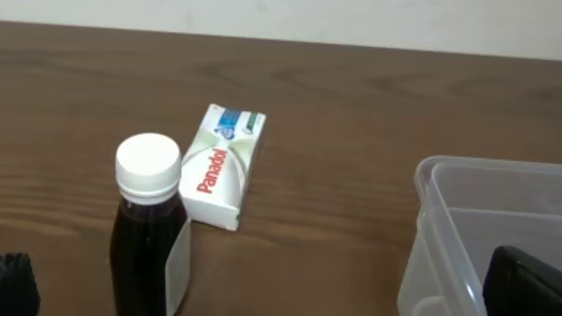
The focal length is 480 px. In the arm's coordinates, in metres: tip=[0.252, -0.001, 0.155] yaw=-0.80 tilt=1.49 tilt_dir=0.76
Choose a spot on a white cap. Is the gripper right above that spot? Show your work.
White cap: pixel (148, 166)
Spot straight below the gripper: below the picture
Offset right in the picture ≈ -0.039 m
Offset up in the picture ≈ 0.105 m
Picture right, in the arm's axes = (cos(yaw), sin(yaw)) = (cos(-0.80), sin(-0.80)) = (0.697, -0.717)
Picture up, in the arm's axes = (-sin(yaw), cos(yaw)) = (0.717, 0.697)
Move = offset right × picture right + offset up × picture up = -0.039 × (0.697, -0.717) + 0.105 × (0.717, 0.697) = (0.048, 0.101) m
Goal = tip + move = (0.252, -0.001) + (0.048, 0.101) = (0.300, 0.100) m
Length of the move = √(0.048² + 0.101²) = 0.112 m
Lined up (within 0.02 m)? 0.112 ≥ 0.02, so no
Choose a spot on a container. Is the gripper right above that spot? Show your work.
Container: pixel (451, 281)
Spot straight below the gripper: below the picture
Offset right in the picture ≈ 0.087 m
Offset up in the picture ≈ 0.059 m
Picture right, in the arm's axes = (cos(yaw), sin(yaw)) = (cos(-0.80), sin(-0.80)) = (0.697, -0.717)
Picture up, in the arm's axes = (-sin(yaw), cos(yaw)) = (0.717, 0.697)
Move = offset right × picture right + offset up × picture up = 0.087 × (0.697, -0.717) + 0.059 × (0.717, 0.697) = (0.103, -0.021) m
Goal = tip + move = (0.252, -0.001) + (0.103, -0.021) = (0.355, -0.022) m
Length of the move = √(0.103² + (-0.021)²) = 0.105 m
Lined up (within 0.02 m)? 0.105 ≥ 0.02, so no
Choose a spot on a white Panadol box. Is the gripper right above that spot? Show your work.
White Panadol box: pixel (224, 167)
Spot straight below the gripper: below the picture
Offset right in the picture ≈ -0.004 m
Offset up in the picture ≈ 0.210 m
Picture right, in the arm's axes = (cos(yaw), sin(yaw)) = (cos(-0.80), sin(-0.80)) = (0.697, -0.717)
Picture up, in the arm's axes = (-sin(yaw), cos(yaw)) = (0.717, 0.697)
Move = offset right × picture right + offset up × picture up = -0.004 × (0.697, -0.717) + 0.210 × (0.717, 0.697) = (0.148, 0.149) m
Goal = tip + move = (0.252, -0.001) + (0.148, 0.149) = (0.400, 0.148) m
Length of the move = √(0.148² + 0.149²) = 0.210 m
Lined up (within 0.02 m)? 0.210 ≥ 0.02, so no
